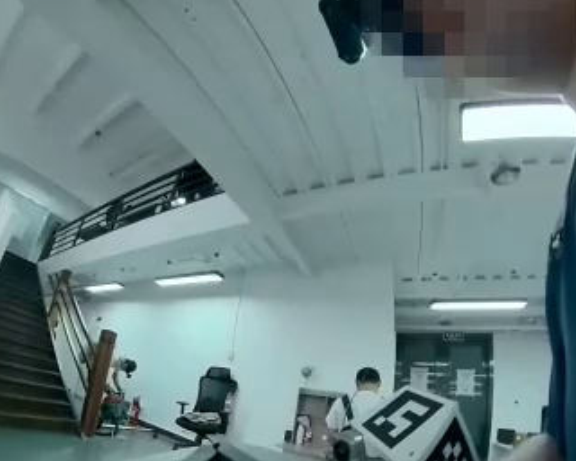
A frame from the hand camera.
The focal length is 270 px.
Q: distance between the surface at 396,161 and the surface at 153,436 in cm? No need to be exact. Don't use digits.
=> four hundred twenty-five centimetres
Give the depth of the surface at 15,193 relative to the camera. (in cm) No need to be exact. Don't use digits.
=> five hundred forty-four centimetres
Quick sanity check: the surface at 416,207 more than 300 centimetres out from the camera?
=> no
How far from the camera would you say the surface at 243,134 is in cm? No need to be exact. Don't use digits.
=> two hundred four centimetres
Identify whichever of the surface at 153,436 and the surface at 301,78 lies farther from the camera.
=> the surface at 153,436
